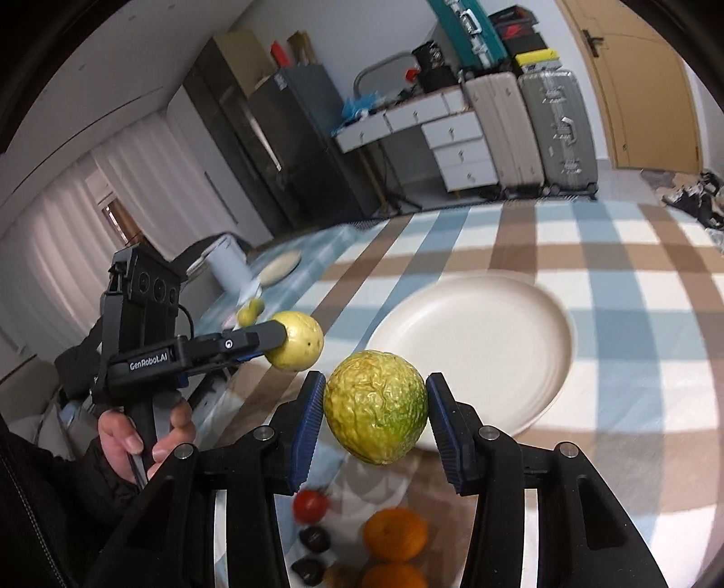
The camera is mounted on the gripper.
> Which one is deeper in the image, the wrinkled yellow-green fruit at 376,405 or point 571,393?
point 571,393
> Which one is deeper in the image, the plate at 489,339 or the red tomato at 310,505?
the plate
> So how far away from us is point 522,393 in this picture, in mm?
193 mm
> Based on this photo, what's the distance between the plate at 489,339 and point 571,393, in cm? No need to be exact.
10 cm
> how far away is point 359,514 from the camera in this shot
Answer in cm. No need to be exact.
18 cm
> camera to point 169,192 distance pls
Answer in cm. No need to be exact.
237 cm
